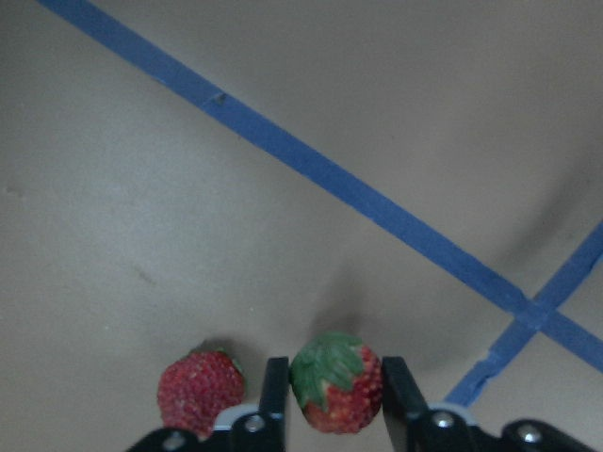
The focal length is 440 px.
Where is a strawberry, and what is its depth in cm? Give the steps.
Location: (335, 371)
Edge pixels: (336, 332), (336, 432)
Apparent size = 432 - 332 = 100 px
Actual size ≈ 3.1 cm
Distance from the camera = focal length × actual size / apparent size = 440 × 3.1 / 100 = 13.6 cm
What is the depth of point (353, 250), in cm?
15.9
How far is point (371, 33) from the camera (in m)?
0.141
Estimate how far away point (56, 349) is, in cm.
18.0
